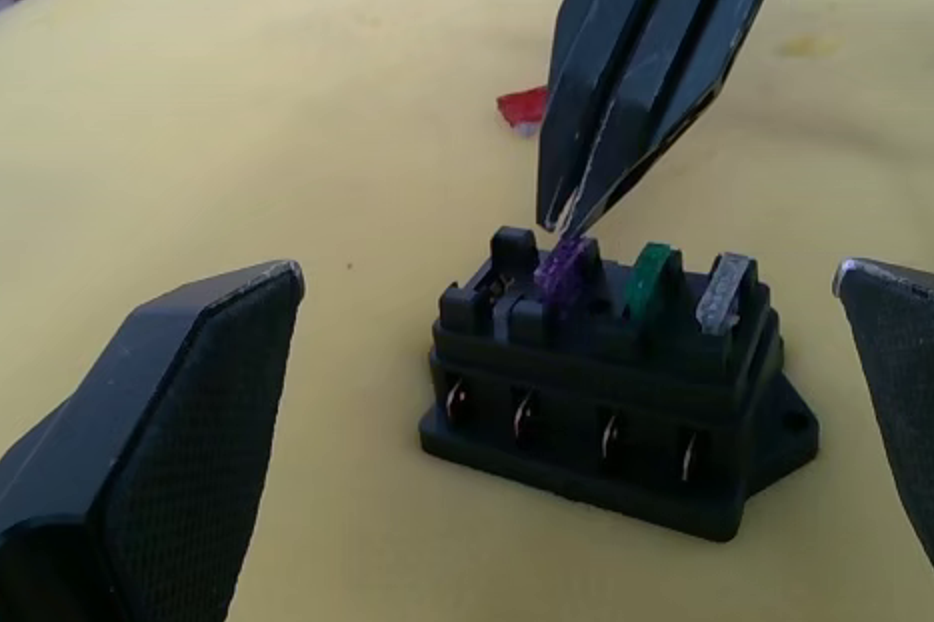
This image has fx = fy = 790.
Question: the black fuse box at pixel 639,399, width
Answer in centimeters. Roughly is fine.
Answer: My estimate is 5 cm.

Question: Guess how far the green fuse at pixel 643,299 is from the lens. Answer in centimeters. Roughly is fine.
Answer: 14 cm, roughly.

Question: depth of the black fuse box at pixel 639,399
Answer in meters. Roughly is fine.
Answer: I'd estimate 0.14 m.

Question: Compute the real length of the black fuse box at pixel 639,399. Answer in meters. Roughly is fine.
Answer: It measures roughly 0.07 m.

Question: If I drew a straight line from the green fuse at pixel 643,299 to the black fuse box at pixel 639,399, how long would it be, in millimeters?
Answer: Looks like 18 mm.

